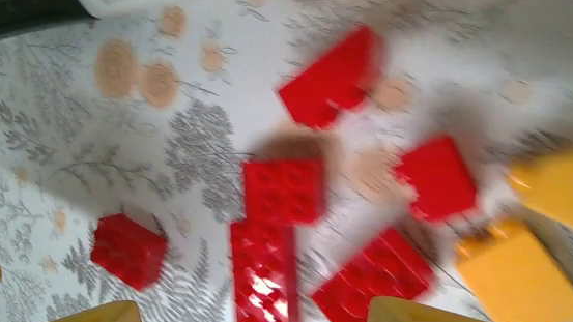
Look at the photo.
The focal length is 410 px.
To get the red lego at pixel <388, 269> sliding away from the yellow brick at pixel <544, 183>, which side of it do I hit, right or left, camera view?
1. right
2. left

1

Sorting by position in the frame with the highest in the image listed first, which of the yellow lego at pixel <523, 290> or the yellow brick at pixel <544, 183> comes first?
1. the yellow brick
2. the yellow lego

1

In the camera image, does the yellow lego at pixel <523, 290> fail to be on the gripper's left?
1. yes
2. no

1

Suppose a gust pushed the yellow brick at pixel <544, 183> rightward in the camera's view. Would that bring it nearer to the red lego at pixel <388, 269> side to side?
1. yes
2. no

2

